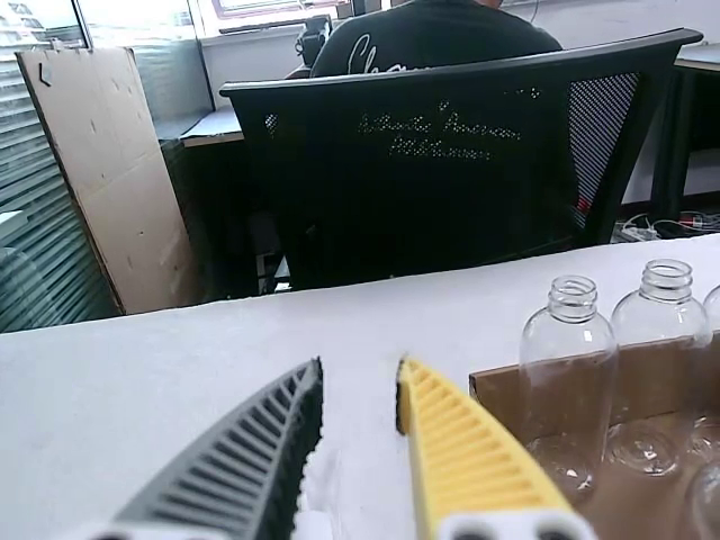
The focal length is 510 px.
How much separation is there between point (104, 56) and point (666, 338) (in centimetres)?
121.7

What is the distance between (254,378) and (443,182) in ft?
1.056

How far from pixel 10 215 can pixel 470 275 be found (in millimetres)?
855

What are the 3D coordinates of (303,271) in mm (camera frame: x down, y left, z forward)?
(2, 81, 711)

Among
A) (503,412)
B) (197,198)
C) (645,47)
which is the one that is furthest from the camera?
(197,198)

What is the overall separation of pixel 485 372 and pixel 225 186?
1.712 metres

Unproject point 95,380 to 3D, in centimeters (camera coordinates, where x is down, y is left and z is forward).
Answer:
(8.7, 20.9, 40.1)

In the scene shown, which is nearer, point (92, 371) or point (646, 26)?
point (92, 371)

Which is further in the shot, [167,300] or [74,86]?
[167,300]

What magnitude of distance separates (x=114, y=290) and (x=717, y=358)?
1.019 meters

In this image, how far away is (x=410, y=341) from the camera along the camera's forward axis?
39.5 cm

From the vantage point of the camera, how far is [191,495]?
0.083 m

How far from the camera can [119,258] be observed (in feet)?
3.447

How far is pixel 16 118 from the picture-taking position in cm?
89.2

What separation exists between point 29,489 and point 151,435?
0.238 feet

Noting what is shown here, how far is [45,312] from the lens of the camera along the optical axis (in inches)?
39.86

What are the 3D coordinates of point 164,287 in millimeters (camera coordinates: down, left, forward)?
(42, 476, 1235)

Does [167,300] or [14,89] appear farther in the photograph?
[167,300]

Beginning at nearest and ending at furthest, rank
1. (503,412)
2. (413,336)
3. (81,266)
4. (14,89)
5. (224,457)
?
(224,457) → (503,412) → (413,336) → (14,89) → (81,266)

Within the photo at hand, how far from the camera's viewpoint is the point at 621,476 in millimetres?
260

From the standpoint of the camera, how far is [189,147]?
61.00 inches

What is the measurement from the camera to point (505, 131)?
1.751 ft

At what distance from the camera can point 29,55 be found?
2.813 ft
